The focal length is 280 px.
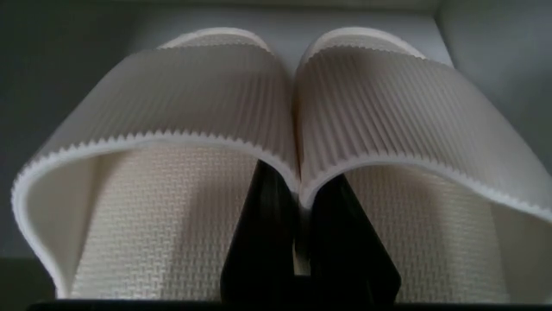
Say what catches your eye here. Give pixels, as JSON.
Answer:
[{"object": "slippers", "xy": [207, 112]}]

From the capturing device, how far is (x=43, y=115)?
0.196 metres
